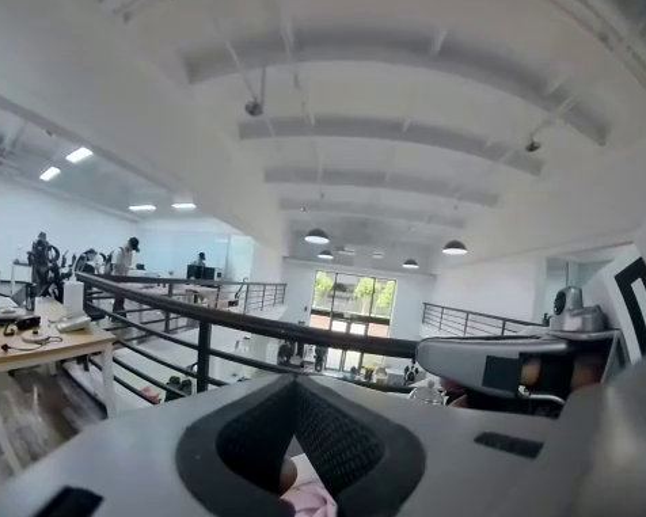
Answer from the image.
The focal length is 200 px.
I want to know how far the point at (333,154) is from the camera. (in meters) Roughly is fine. 3.9
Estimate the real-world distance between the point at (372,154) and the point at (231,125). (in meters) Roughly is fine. 2.6
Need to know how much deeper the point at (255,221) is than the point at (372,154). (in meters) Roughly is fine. 0.9
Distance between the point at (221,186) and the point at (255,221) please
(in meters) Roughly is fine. 1.6
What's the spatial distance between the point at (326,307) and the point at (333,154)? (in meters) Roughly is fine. 4.9
